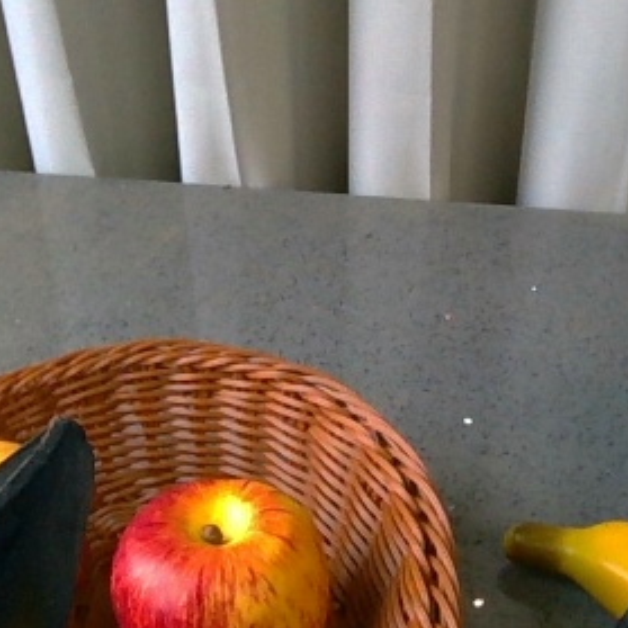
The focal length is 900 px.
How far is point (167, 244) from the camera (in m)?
0.636
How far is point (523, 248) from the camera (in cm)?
63.5
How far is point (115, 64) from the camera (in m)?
0.678
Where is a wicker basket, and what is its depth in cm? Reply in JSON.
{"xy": [169, 408], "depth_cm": 40.6}
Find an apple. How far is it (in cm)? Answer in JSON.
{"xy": [219, 563], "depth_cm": 28.6}
